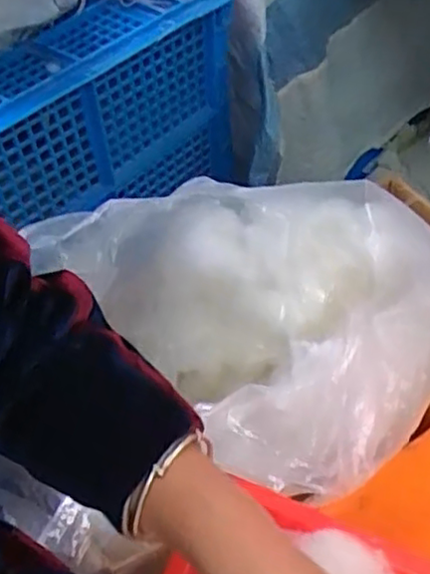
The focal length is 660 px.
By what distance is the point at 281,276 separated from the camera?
2.224 ft

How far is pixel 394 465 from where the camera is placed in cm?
62.9

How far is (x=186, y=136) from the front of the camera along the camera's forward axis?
32.19 inches

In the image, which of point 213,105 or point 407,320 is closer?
point 407,320

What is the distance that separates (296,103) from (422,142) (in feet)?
1.96

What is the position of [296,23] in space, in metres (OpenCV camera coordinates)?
(0.102, -0.332, 0.816)

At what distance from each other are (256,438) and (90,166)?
33.3 centimetres

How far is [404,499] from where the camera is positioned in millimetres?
620

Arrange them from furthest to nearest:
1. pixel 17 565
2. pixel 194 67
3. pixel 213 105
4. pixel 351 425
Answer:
pixel 213 105 → pixel 194 67 → pixel 351 425 → pixel 17 565

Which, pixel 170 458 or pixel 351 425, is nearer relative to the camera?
pixel 170 458

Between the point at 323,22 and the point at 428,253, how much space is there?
0.38m

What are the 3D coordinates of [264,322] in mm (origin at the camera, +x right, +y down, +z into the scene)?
(50, 35, 682)

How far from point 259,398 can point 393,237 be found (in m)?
0.24

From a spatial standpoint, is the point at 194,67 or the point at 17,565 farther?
the point at 194,67

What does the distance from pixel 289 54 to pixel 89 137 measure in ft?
1.01

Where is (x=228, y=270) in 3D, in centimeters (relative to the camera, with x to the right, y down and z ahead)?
(1.3, -1.8, 67.6)

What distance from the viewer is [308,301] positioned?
68.1 centimetres

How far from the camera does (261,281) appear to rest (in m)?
0.68

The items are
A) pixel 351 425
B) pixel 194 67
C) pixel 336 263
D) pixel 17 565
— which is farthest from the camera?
pixel 194 67

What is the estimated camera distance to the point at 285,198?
26.53 inches

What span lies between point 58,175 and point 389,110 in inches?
29.54

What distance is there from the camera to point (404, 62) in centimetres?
131.6

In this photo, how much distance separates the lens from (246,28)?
2.512ft
